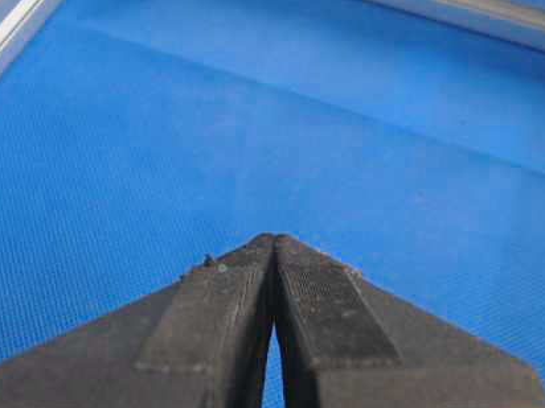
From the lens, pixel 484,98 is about 298 millimeters away.
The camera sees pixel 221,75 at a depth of 297 millimeters.
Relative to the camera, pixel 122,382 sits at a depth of 74 millimeters.
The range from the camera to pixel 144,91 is 290 millimeters.
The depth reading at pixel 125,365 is 77 millimeters.
